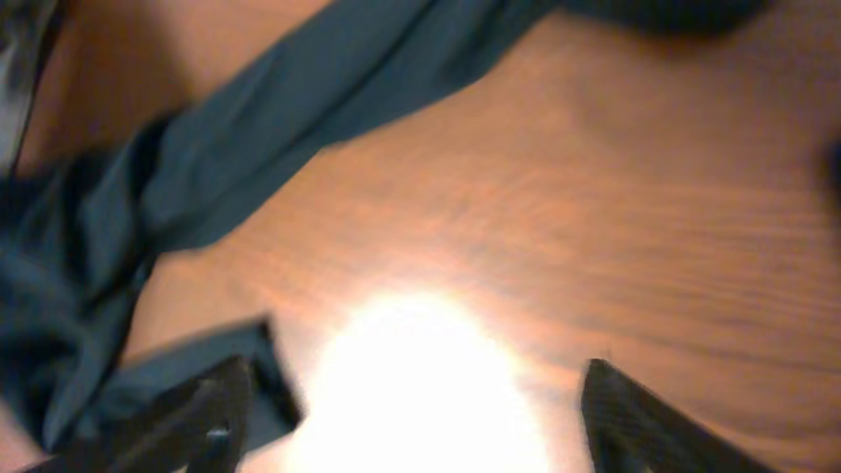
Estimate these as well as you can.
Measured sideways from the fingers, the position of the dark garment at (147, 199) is 20.1 centimetres left.
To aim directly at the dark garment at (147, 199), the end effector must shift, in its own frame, down.
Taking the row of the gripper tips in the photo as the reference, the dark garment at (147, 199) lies above it.
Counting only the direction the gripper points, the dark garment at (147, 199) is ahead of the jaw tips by 22.3 centimetres.
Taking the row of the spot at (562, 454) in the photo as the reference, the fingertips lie above it.
